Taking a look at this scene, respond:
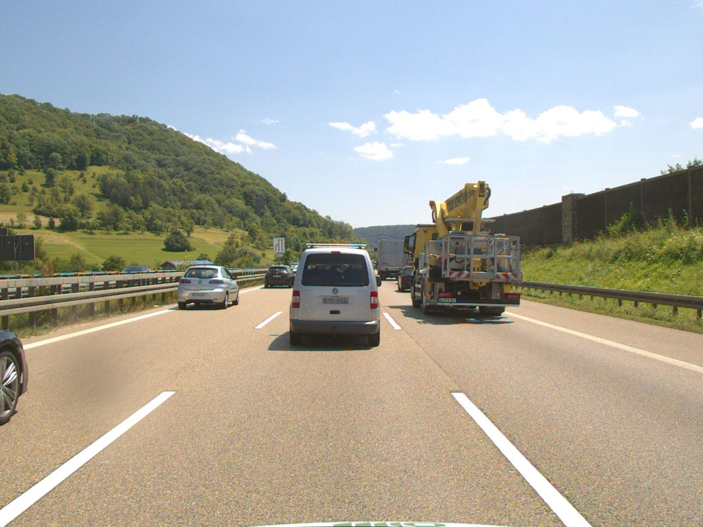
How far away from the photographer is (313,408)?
7705 millimetres

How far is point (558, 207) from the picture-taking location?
168ft

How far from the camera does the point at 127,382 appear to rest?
9163 mm

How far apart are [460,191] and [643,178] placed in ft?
66.5

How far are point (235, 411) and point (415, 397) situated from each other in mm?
2121

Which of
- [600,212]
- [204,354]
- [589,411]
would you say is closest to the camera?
[589,411]

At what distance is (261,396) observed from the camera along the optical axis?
8.18 m

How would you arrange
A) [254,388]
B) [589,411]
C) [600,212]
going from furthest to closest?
[600,212]
[254,388]
[589,411]

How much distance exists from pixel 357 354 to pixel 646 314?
11.5 metres

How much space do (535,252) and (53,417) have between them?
4798cm

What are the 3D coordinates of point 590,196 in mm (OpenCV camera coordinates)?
(15198, -4073, 45026)

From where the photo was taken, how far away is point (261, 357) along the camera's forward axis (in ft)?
38.6

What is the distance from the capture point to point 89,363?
10801mm

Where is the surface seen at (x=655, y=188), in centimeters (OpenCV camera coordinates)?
(1545, -365, 3605)

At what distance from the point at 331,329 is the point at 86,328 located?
23.5 ft

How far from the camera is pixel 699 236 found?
90.6 ft

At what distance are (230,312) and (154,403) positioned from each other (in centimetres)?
1378

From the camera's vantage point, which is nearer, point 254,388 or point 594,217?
point 254,388

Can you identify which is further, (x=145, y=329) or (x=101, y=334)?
(x=145, y=329)

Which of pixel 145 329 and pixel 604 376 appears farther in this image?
pixel 145 329

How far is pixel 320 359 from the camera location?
11.5 meters

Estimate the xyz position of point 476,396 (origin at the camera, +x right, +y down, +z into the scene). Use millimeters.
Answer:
(1457, 1476, 8274)

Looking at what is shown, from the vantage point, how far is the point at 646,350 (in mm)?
12825
